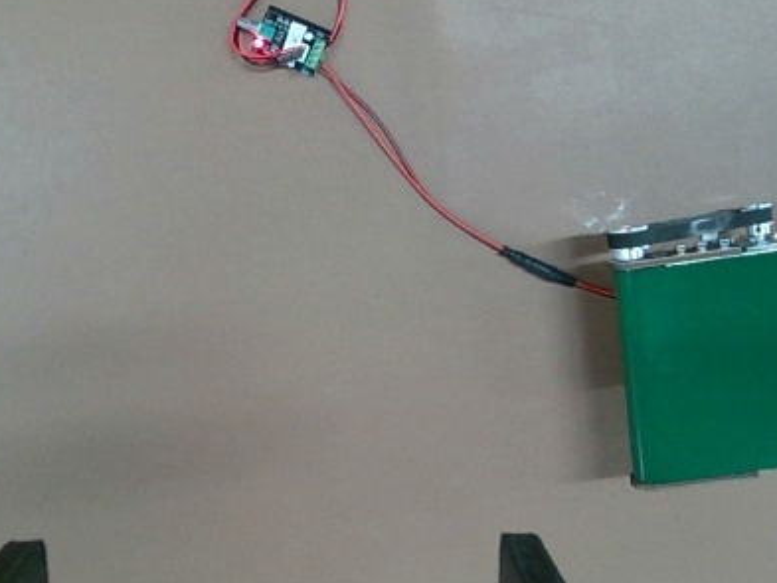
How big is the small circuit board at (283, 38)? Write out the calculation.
Physical span: about 5.0 cm
Edge pixels: (257, 27), (323, 55)
Span in pixels = sqrt((323 - 257)^2 + (55 - 27)^2) = 72 px
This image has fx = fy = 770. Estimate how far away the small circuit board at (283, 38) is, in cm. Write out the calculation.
Depth = focal length * physical span / span in pixels = 770 * 5.0 / 72 = 53.5 cm
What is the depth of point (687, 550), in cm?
59.4
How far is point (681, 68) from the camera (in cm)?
54.9
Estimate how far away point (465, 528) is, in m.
0.596
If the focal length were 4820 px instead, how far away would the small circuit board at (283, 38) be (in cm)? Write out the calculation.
Depth = focal length * physical span / span in pixels = 4820 * 5.0 / 72 = 334.7 cm
